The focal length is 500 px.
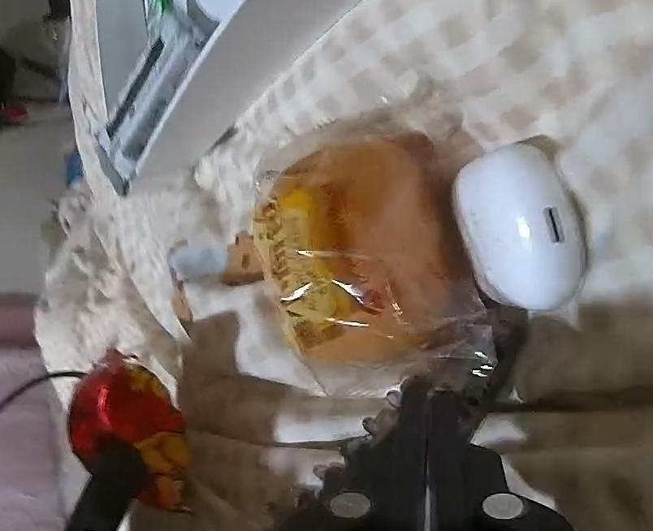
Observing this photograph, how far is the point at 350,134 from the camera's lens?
14.8cm

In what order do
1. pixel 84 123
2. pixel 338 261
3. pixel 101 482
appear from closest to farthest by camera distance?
1. pixel 338 261
2. pixel 101 482
3. pixel 84 123

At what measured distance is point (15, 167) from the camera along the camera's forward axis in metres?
1.472

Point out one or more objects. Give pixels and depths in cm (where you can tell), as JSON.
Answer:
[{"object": "white glossy earbud case", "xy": [521, 225], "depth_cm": 10.5}, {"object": "clear-wrapped golden bread bun", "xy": [358, 249]}]

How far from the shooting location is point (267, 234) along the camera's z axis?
0.147m

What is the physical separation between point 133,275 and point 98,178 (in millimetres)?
258

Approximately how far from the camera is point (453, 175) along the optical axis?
0.137 meters

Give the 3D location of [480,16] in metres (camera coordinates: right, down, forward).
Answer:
(0.035, -0.062, 0.108)

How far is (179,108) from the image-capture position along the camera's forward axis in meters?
0.183

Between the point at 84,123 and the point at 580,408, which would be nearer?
the point at 580,408

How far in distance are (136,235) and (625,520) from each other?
1.142 ft

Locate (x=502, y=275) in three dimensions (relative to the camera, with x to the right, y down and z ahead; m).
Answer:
(0.041, 0.002, 0.113)

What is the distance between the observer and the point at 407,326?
0.127m

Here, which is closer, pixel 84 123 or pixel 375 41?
pixel 375 41

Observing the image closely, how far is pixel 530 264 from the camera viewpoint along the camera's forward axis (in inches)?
4.20

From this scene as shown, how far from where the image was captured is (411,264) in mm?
130

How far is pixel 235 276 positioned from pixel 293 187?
0.084 meters

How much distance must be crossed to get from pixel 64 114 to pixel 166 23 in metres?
1.641
